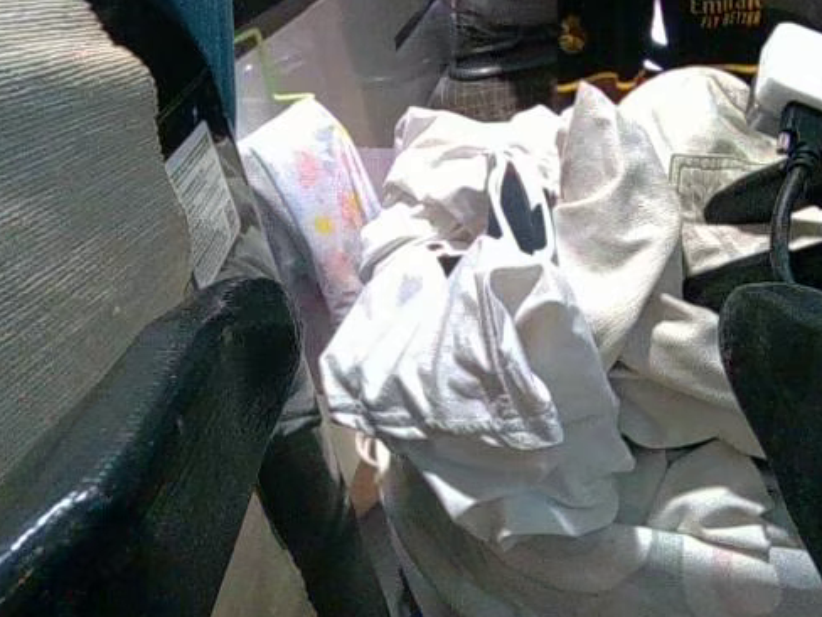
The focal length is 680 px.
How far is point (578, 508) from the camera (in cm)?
31.5
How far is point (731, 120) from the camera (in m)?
0.401
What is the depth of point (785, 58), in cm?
24.7
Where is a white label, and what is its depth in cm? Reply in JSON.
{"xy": [192, 171], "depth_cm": 24.1}
